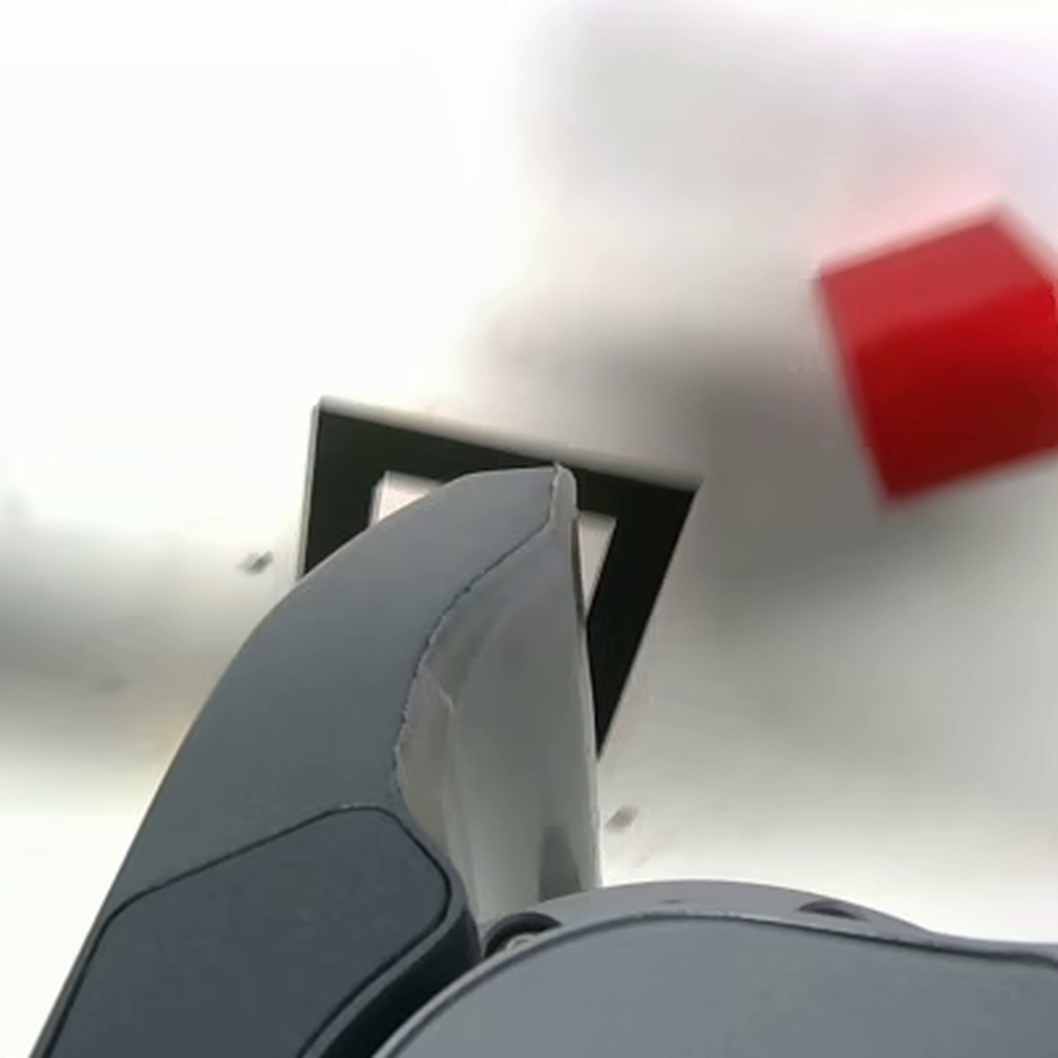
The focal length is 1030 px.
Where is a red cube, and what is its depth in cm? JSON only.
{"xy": [946, 322], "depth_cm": 20.0}
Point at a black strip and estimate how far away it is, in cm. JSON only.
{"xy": [361, 448], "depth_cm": 25.9}
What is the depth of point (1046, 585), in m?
0.277
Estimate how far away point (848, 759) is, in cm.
31.8
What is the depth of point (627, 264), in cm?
22.9
